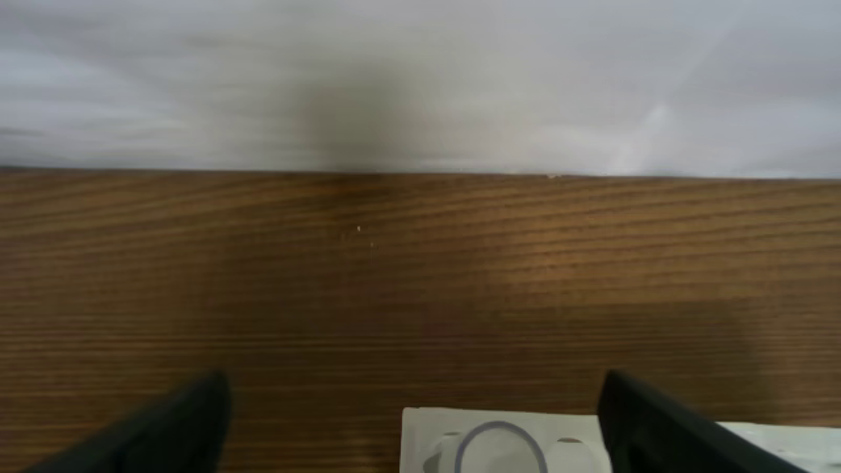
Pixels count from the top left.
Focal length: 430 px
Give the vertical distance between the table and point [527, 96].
Its height is 0.064 m.

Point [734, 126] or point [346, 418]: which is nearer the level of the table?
Point [346, 418] is lower.

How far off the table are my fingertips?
The drop is 0.114 m.

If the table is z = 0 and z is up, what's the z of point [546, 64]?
It's 0.084 m up.

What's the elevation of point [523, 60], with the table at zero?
Its height is 0.086 m.

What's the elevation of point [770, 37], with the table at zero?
Its height is 0.100 m.

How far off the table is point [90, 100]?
It's 0.056 m up.

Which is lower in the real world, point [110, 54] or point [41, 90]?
It's point [41, 90].

